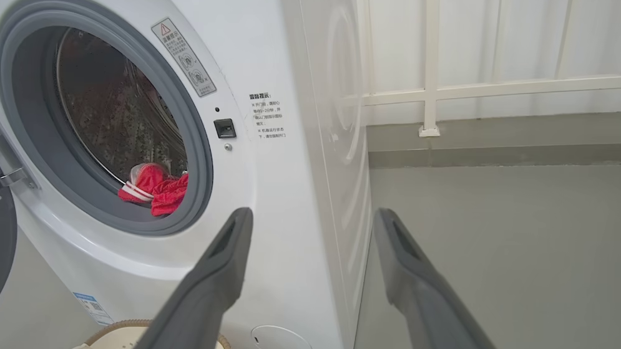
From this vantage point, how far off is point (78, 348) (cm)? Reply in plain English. Its depth is about 47.9 centimetres.
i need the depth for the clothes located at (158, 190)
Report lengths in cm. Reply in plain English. Roughly 49.7 centimetres.
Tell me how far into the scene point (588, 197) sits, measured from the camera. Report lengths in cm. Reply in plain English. 78.9 centimetres or so.
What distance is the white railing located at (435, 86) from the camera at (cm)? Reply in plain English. I'd say 96.0 centimetres.
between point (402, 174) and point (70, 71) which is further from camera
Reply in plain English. Point (402, 174) is more distant.
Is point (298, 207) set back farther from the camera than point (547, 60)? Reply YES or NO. NO
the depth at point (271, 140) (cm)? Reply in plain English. The depth is 30.1 centimetres.
